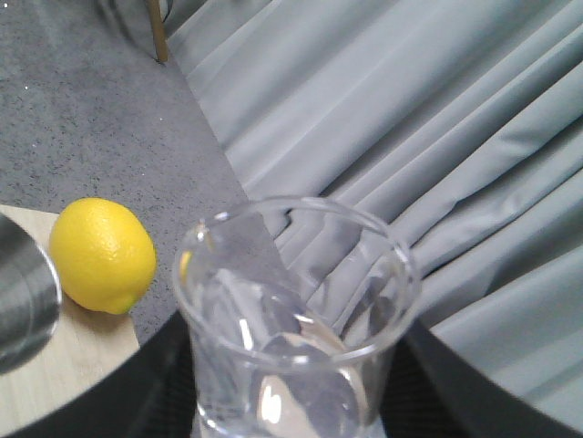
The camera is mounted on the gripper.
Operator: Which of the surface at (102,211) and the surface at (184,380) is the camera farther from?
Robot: the surface at (102,211)
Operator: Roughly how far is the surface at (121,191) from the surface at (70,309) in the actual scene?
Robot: roughly 19.2 cm
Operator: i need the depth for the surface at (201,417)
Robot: roughly 10.2 cm
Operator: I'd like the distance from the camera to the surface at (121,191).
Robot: roughly 47.8 cm
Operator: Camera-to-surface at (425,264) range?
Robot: roughly 54.7 cm
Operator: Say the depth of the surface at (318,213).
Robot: roughly 10.6 cm
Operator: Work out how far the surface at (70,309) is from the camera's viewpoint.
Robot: roughly 31.0 cm
